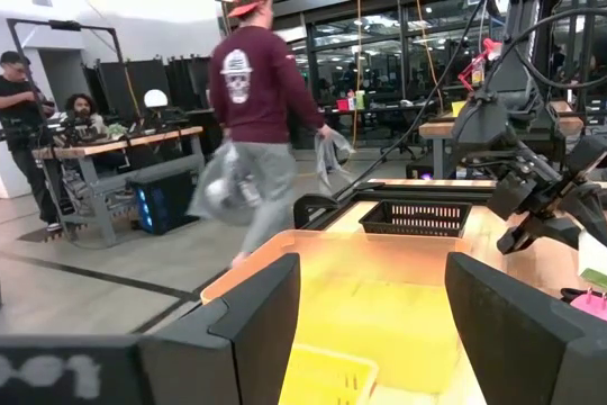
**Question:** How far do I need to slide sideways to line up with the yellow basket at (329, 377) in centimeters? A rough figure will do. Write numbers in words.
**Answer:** Left: two centimetres

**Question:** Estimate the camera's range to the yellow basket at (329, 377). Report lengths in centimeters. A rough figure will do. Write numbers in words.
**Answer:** Twenty-eight centimetres

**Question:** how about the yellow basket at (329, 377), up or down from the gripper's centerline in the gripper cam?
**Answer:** Down

